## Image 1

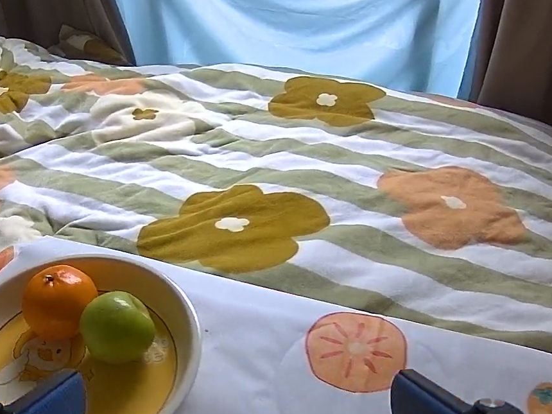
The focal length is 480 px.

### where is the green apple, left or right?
left

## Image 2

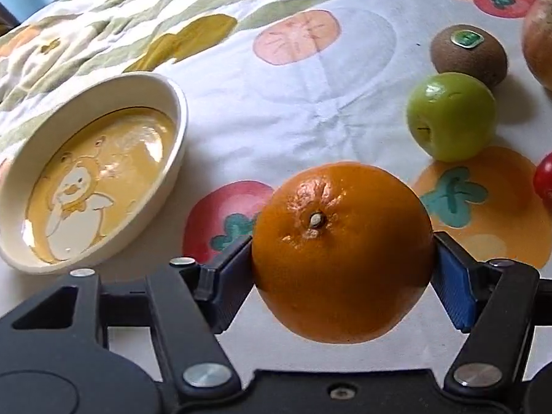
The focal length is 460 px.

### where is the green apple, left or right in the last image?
right

